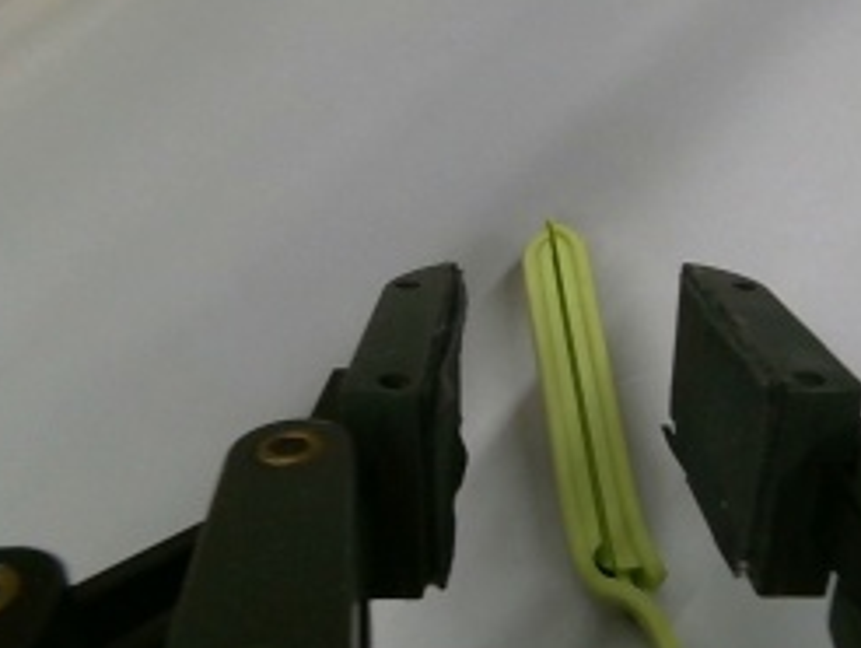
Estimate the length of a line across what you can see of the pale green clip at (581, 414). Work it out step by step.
True size ≈ 6.0 cm
Edge pixels: (538, 236), (630, 614)
Size in the image = √((630 − 538)² + (614 − 236)²) = 389 px
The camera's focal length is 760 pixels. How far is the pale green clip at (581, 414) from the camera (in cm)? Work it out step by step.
Distance = focal length × true size / size in the image = 760 × 6.0 / 389 = 11.7 cm
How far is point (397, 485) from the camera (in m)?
0.07
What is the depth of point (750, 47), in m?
0.14
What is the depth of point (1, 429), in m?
0.13
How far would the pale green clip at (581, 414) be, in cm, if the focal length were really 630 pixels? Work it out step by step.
Distance = focal length × true size / size in the image = 630 × 6.0 / 389 = 9.7 cm
